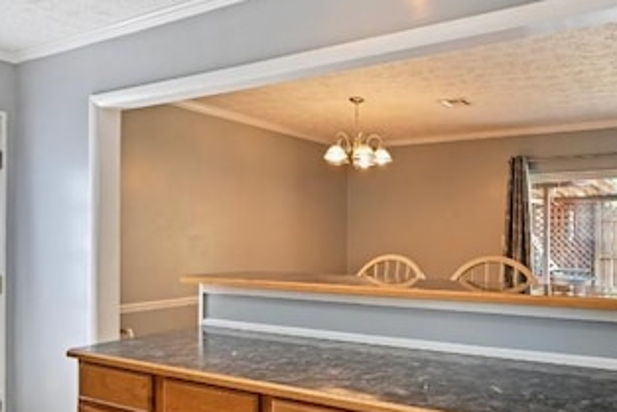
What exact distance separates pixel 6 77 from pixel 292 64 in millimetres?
2303

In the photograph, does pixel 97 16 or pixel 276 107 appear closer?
pixel 97 16

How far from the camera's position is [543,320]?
178 centimetres

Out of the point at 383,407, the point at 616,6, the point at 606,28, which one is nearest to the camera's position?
the point at 383,407

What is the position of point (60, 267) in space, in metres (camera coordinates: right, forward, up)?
(-1.42, 3.53, -0.37)

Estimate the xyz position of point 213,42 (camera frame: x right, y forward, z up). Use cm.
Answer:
(-42, 281, 76)

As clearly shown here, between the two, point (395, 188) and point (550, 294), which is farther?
point (395, 188)

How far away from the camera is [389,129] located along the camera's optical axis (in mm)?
5674

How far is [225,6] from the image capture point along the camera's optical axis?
109 inches

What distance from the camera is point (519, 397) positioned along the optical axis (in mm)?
1411

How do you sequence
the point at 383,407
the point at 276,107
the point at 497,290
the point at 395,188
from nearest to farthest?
the point at 383,407 < the point at 497,290 < the point at 276,107 < the point at 395,188

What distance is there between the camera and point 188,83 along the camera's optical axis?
2.88 m

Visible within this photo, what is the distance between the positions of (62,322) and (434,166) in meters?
3.98

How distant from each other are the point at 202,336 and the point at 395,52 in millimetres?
1472

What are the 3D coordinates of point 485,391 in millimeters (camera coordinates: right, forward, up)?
(501, 1484, -521)

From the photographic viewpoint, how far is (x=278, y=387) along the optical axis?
63.6 inches

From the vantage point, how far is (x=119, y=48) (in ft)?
10.8

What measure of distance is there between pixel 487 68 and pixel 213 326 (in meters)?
2.30

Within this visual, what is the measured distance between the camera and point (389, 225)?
6.37 metres

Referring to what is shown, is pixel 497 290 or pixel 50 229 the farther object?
pixel 50 229

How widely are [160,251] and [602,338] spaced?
3416 mm

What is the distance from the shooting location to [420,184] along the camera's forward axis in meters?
6.14

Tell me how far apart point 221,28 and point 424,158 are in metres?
3.78
